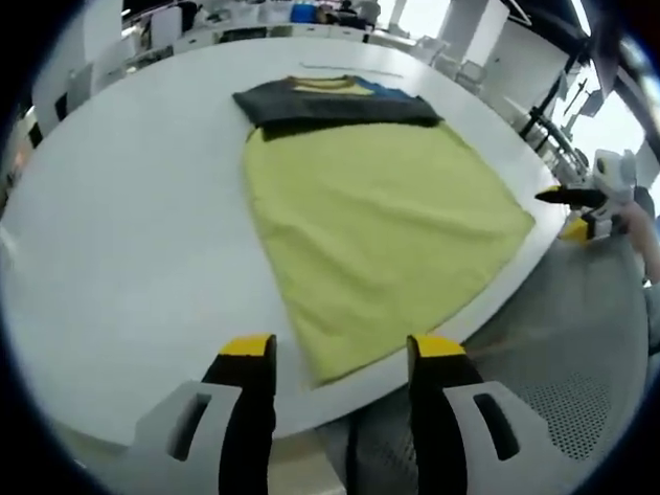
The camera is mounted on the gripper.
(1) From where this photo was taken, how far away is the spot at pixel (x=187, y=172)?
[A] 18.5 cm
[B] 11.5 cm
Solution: A
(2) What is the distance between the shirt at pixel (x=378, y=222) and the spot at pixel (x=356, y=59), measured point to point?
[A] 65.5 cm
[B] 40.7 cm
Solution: A
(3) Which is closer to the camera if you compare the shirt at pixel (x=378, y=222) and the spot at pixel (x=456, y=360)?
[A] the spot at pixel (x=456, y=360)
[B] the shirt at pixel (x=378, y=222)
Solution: A
